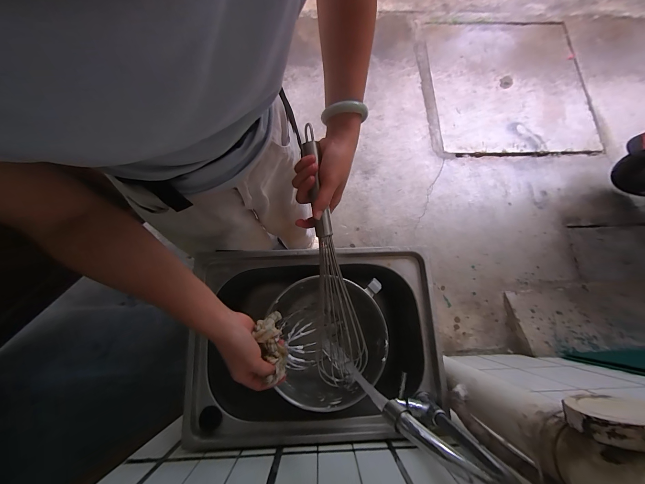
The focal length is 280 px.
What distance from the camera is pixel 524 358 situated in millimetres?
1218

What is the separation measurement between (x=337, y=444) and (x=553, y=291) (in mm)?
1444

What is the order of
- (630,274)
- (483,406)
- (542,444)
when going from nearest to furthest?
(542,444) → (483,406) → (630,274)

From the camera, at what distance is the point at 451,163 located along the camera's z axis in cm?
157.4

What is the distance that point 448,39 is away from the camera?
1.889m

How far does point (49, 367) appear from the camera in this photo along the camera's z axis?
4.153 ft

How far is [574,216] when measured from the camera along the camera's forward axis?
59.73 inches

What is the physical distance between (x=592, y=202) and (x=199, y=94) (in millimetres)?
2091

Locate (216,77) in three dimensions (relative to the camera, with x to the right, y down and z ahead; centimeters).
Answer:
(-8.4, -13.0, 21.8)

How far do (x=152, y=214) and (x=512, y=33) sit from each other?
8.668 feet

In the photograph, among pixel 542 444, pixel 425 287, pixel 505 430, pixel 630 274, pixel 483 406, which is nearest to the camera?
pixel 542 444

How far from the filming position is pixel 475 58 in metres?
1.812

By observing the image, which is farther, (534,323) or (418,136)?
(418,136)

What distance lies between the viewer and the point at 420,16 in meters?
1.916

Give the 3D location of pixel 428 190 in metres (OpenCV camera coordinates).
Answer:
(0.577, -0.280, 1.503)

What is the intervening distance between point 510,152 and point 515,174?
0.139 m

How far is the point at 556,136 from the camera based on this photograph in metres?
1.667

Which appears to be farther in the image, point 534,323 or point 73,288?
point 73,288

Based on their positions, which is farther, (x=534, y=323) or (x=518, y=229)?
(x=518, y=229)

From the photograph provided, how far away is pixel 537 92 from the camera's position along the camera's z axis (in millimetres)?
1752

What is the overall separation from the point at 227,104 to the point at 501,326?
1557 millimetres

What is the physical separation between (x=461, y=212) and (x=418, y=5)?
163.3 cm

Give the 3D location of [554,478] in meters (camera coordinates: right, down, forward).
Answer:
(0.254, 0.260, 0.301)
